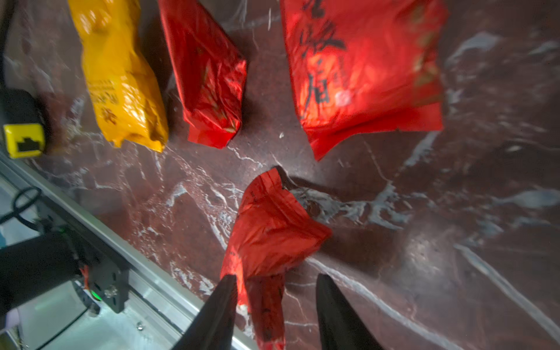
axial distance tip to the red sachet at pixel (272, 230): 0.9 centimeters
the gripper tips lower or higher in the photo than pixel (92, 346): higher
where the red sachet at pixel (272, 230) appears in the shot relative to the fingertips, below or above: above
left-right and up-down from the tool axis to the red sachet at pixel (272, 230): left 0.2 centimeters, up 2.4 centimeters
